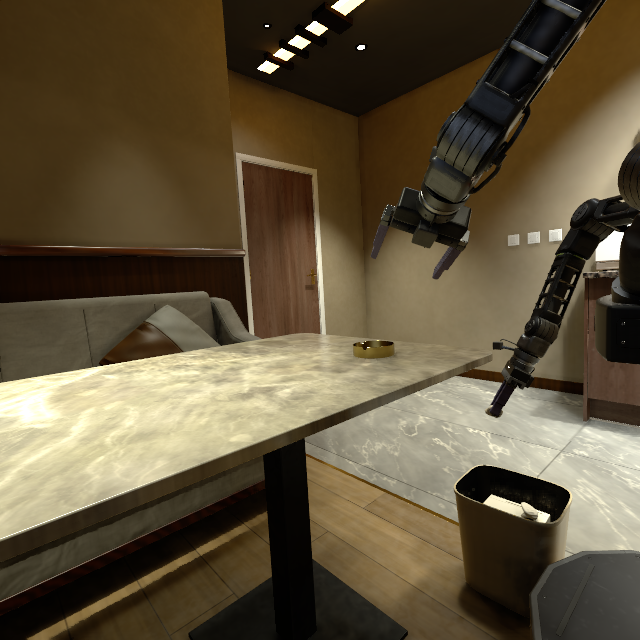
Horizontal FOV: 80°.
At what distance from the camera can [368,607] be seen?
3.543 ft

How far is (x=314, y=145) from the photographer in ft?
12.191

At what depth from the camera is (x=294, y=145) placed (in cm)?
355.1

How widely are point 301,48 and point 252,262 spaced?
5.456 ft

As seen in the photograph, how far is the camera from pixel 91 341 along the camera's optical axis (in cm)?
157.8

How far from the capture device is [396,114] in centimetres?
375.1

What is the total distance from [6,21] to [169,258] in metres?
1.105

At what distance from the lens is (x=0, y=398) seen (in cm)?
74.0

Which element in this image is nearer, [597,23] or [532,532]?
[532,532]

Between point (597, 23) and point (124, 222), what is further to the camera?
point (597, 23)

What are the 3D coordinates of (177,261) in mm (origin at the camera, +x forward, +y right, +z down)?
(2018, -757, -311)

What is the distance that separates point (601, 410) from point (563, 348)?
0.677 meters

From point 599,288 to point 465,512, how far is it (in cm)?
179.1

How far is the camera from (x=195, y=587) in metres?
1.206

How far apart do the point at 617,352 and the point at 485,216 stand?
3.018 meters

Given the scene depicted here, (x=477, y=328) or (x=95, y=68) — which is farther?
(x=477, y=328)

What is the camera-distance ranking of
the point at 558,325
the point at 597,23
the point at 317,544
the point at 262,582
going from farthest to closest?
1. the point at 597,23
2. the point at 317,544
3. the point at 262,582
4. the point at 558,325

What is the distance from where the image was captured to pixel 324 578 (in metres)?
1.195

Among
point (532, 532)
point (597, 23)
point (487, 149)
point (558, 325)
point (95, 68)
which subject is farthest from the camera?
point (597, 23)

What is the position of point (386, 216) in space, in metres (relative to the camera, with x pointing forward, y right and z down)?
(0.614, 0.107, -0.167)

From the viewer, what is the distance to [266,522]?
151.7cm

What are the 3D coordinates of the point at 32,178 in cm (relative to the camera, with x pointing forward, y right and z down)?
(161.1, -121.9, -60.0)

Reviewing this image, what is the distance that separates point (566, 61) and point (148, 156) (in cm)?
289.9
